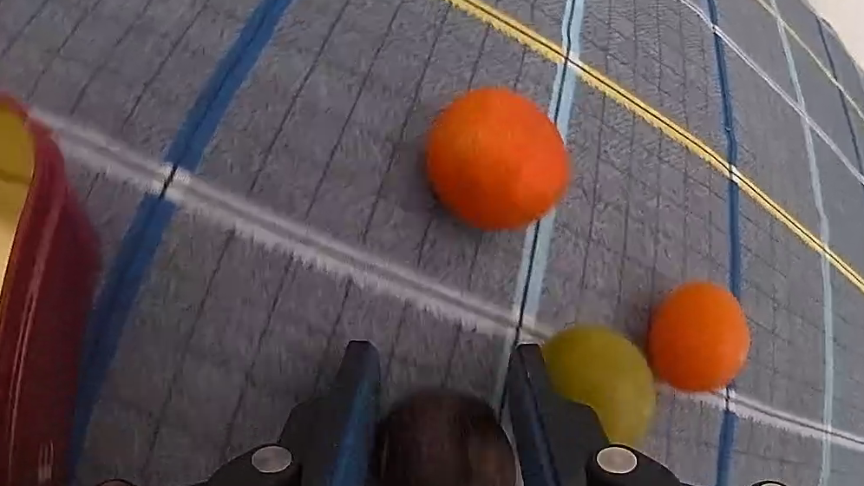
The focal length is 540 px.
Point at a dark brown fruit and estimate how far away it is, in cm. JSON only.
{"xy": [446, 469], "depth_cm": 10.8}
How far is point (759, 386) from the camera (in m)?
0.194
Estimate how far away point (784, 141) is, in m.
0.277
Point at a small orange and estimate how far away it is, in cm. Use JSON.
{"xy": [697, 337], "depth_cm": 15.0}
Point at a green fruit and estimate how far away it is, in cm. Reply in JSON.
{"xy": [600, 391], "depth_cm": 12.8}
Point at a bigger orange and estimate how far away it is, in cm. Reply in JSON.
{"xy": [496, 159], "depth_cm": 13.2}
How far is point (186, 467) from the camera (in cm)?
10.2
